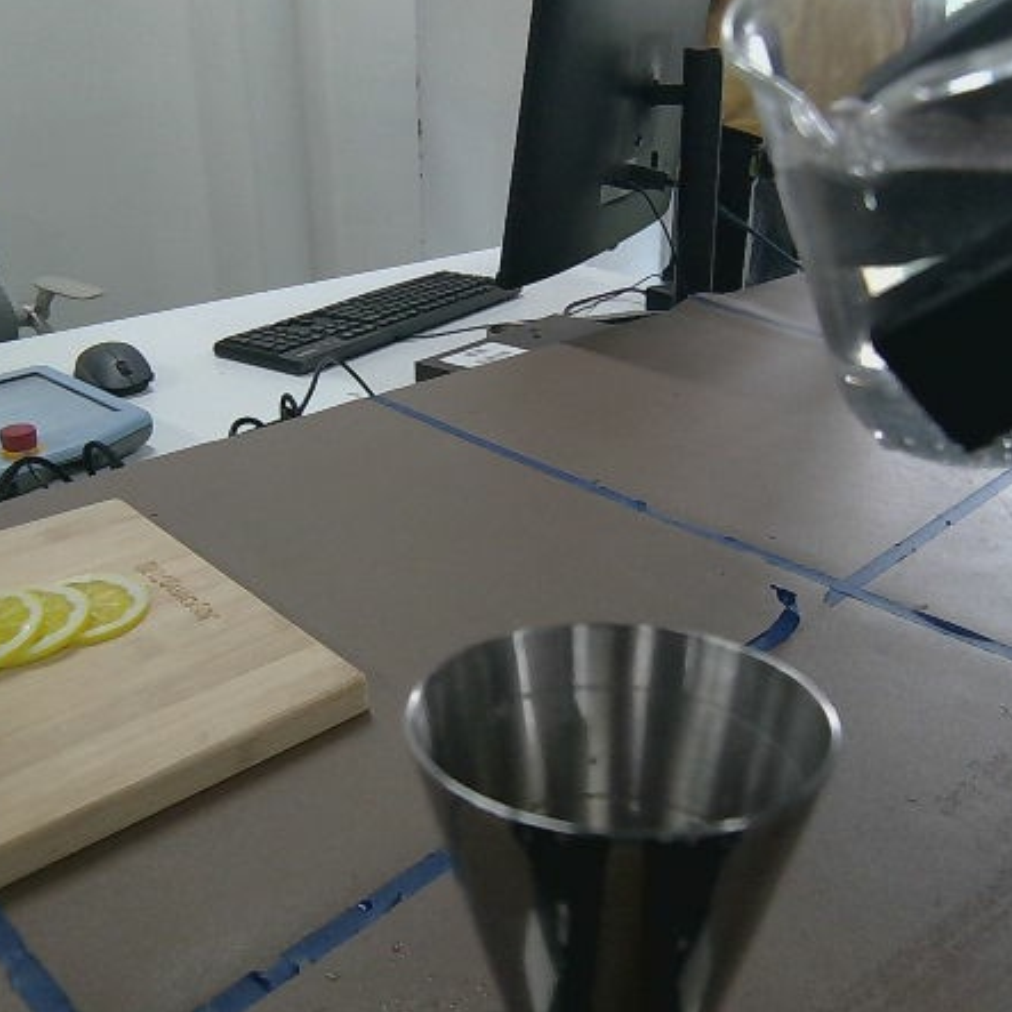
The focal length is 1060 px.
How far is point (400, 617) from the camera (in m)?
0.516
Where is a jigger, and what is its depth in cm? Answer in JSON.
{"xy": [627, 775], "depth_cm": 14.4}
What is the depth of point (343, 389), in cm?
113.3
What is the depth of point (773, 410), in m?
0.789
